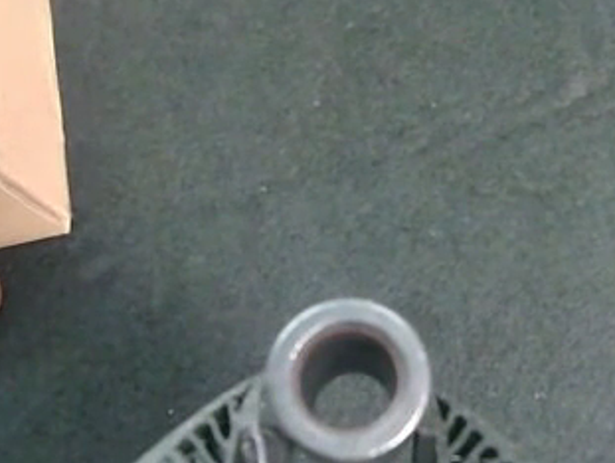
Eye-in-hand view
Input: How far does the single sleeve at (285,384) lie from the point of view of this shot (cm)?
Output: About 11 cm
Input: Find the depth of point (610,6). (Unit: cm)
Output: About 24 cm
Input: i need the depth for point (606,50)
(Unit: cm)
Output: About 23 cm
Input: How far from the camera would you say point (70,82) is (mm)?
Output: About 268 mm
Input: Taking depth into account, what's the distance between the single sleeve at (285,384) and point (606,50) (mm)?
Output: About 159 mm
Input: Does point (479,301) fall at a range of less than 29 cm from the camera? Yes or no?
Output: Yes
